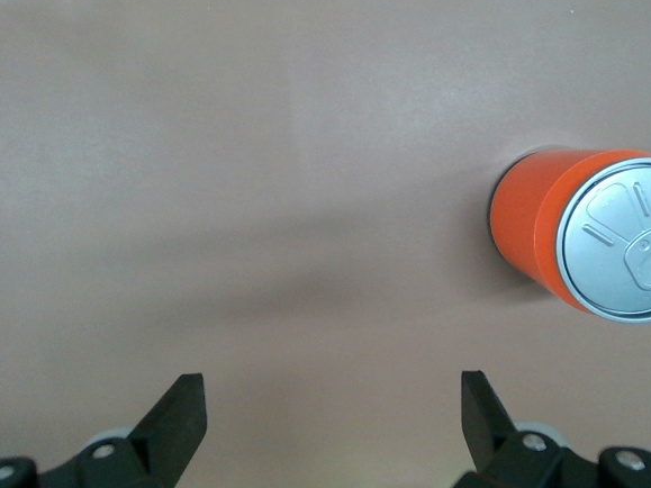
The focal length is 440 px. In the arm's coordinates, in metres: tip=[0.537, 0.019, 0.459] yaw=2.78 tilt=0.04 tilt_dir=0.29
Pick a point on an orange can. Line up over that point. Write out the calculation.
Orange can: at (613, 228)
Where the gripper would land: (362, 215)
Offset right in the image ≈ 0.250 m
Offset up in the image ≈ 0.011 m (measured parallel to the ground, though from here the point appears below the landing spot)
Image right, in the arm's axes = (cos(yaw), sin(yaw)) = (cos(2.78), sin(2.78)) = (-0.935, 0.354)
Image up, in the arm's axes = (-sin(yaw), cos(yaw)) = (-0.354, -0.935)
Move = offset right × image right + offset up × image up = 0.250 × (-0.935, 0.354) + 0.011 × (-0.354, -0.935) = (-0.238, 0.078) m
New position = tip + move = (0.537, 0.019) + (-0.238, 0.078) = (0.299, 0.097) m
Length of the move = √((-0.238)² + 0.078²) = 0.250 m
Already lined up (within 0.02 m)? 0.250 ≥ 0.02, so no
